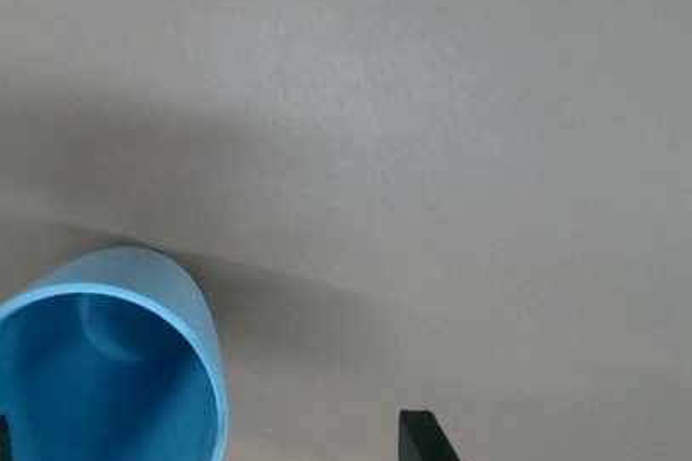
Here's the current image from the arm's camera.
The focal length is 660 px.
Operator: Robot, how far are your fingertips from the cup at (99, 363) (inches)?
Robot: 4.9 inches.
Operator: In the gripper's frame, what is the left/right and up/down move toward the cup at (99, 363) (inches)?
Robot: Left: 2.0 inches, then down: 1.1 inches.
